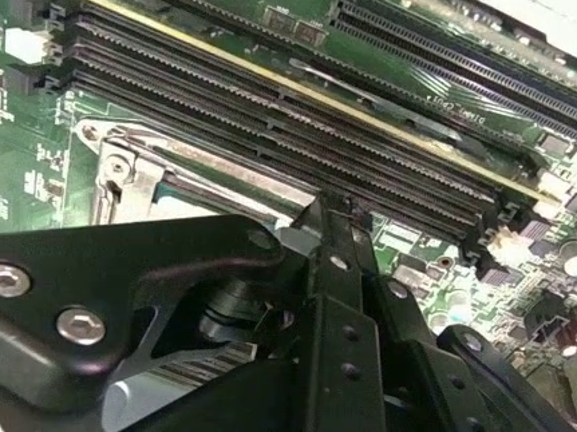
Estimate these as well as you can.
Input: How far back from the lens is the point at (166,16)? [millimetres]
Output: 131 millimetres
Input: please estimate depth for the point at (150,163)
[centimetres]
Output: 17.2 centimetres
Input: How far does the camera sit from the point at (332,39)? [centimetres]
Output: 14.6 centimetres
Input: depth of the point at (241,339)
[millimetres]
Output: 107 millimetres
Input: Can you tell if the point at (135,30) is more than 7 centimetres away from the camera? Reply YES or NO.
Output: YES
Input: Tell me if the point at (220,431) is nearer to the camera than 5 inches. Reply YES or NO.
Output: YES
